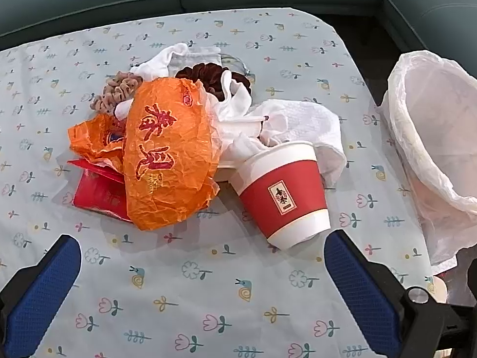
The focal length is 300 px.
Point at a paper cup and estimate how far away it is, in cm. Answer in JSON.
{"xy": [278, 184], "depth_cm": 24.9}
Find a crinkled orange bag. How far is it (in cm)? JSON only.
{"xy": [173, 145], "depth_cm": 24.4}
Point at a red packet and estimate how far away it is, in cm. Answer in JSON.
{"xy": [97, 194], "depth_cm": 29.5}
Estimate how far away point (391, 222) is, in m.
0.252
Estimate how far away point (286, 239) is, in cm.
23.7
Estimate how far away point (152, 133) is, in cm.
25.6
